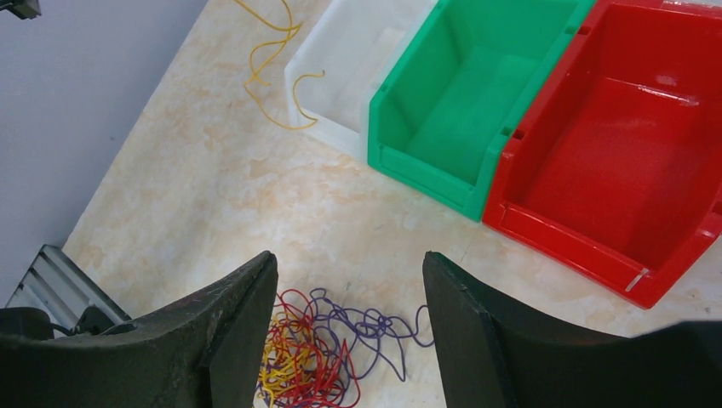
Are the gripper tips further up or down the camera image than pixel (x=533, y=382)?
up
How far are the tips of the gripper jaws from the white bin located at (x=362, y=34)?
0.349 m
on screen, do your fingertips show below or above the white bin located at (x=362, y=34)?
below
